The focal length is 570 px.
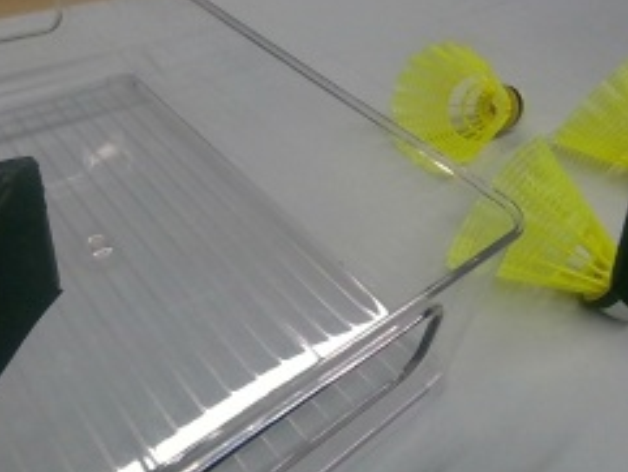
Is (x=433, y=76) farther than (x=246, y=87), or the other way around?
(x=433, y=76)

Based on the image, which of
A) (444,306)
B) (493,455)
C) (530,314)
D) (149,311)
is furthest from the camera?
(530,314)

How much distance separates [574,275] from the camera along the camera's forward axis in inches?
9.02

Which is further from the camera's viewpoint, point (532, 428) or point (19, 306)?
point (532, 428)

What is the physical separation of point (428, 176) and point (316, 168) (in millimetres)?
122

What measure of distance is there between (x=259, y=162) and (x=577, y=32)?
0.329 metres

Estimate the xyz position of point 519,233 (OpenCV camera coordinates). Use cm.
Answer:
(5.5, -0.1, 15.3)

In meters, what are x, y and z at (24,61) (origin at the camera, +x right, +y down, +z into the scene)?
(-0.156, -0.094, 0.299)

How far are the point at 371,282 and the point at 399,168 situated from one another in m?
0.070

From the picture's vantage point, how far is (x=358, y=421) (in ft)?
0.630

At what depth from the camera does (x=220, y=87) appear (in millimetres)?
257

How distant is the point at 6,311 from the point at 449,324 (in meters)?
0.124

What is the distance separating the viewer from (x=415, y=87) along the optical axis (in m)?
0.302

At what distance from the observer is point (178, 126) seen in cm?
30.2

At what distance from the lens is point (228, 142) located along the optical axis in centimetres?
29.7

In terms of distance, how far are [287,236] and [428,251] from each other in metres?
0.063

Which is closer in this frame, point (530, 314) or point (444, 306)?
point (444, 306)

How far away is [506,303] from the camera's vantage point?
0.779 ft

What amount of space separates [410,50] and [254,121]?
0.646 ft

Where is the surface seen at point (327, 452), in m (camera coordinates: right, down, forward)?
(0.004, 0.069, 0.183)

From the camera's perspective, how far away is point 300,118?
0.710 ft

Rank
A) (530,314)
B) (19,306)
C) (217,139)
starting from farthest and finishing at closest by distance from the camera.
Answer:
(217,139) > (530,314) > (19,306)

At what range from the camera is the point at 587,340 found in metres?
0.229
